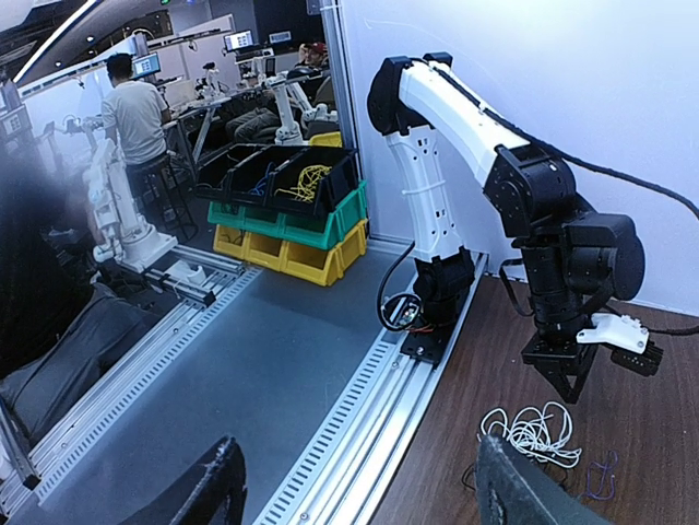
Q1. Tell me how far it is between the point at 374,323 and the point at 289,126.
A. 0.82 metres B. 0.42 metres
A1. A.

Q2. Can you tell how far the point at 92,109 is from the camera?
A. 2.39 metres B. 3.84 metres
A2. A.

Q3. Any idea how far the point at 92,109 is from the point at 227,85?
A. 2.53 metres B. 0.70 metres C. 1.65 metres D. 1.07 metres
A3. C.

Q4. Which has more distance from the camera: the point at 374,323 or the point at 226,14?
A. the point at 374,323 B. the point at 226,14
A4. B.

